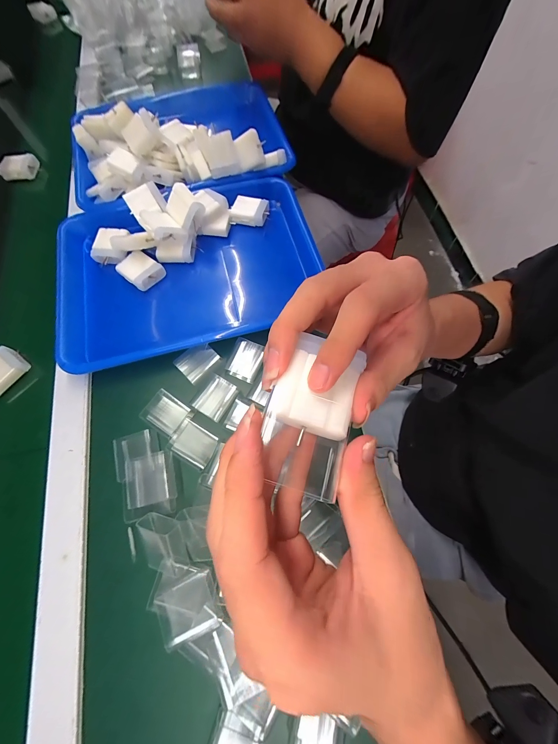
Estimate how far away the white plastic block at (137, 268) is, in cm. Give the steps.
Opposite edges: (126, 256), (157, 283)
Actual span ≈ 5.5 cm
Span in pixels = √((157 - 126)² + (283 - 256)²) = 41 px
Focal length ≈ 280 px
Depth = focal length · actual span / span in pixels = 280 · 5.5 / 41 = 37.6 cm
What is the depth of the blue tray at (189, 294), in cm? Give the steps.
Opposite edges: (55, 301), (313, 238)
Actual span ≈ 36.1 cm
Span in pixels = √((313 - 55)² + (301 - 238)²) = 266 px
Depth = focal length · actual span / span in pixels = 280 · 36.1 / 266 = 38.0 cm
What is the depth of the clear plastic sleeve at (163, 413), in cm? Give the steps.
Opposite edges: (149, 401), (181, 425)
Actual span ≈ 4.4 cm
Span in pixels = √((181 - 149)² + (425 - 401)²) = 40 px
Depth = focal length · actual span / span in pixels = 280 · 4.4 / 40 = 30.8 cm
